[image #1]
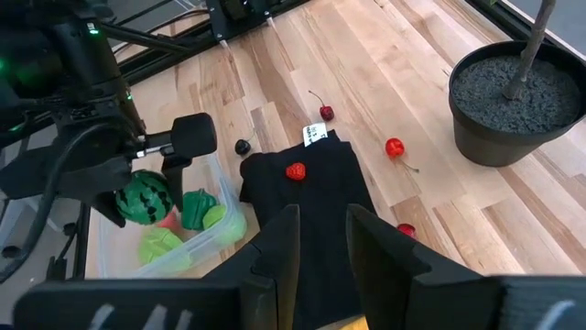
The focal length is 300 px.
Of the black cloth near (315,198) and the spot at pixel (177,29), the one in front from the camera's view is the black cloth near (315,198).
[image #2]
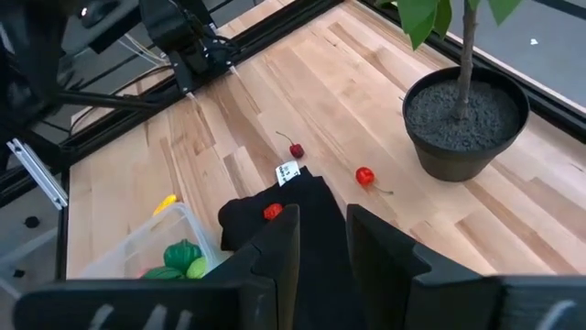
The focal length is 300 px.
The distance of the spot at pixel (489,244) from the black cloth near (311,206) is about 214 mm.
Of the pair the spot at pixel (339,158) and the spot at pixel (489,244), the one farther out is the spot at pixel (339,158).
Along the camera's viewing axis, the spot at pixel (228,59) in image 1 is 598 mm out.
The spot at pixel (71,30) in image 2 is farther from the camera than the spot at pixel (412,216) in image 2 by 521 mm.
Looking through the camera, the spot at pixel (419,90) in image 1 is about 439 mm away.
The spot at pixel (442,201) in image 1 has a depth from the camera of 354 mm.
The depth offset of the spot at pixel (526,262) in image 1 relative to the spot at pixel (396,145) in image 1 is -83 mm.
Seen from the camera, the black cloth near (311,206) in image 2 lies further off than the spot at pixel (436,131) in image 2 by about 82 mm.
